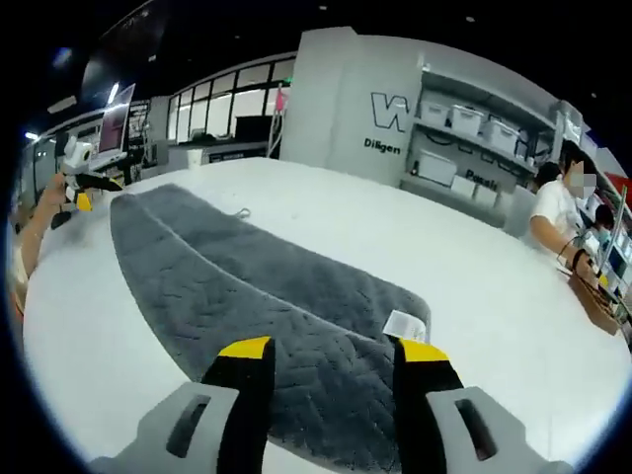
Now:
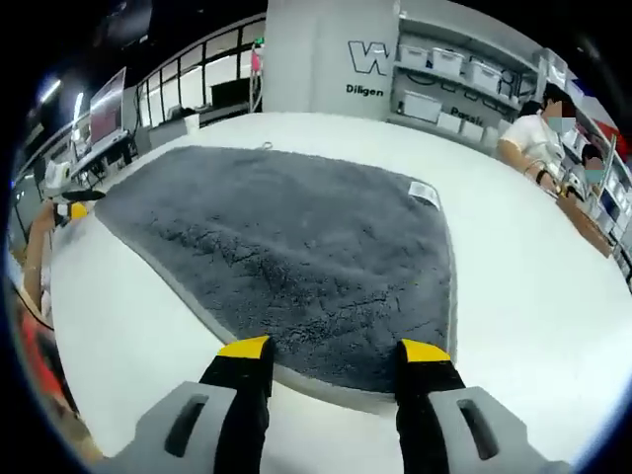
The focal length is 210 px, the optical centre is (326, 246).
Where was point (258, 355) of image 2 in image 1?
on the gripper
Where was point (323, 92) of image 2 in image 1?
[341, 143]
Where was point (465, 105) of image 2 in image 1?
[481, 167]
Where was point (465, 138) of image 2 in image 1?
[478, 204]
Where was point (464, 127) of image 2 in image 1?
[478, 192]
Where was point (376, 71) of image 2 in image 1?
[396, 127]
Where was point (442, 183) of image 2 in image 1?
[442, 291]
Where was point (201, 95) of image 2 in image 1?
[226, 124]
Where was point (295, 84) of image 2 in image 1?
[315, 131]
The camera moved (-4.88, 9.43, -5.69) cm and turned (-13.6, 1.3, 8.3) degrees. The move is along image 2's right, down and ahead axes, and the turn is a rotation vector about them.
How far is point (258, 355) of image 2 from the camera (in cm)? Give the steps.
Same point in image 1: it moves with the camera, so can't triangulate
Depth by eye ≈ 8.7 cm
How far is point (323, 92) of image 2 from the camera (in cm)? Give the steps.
Same point in image 1: (341, 143)
Lens distortion: too large to triangulate
Depth by eye ≈ 210.9 cm
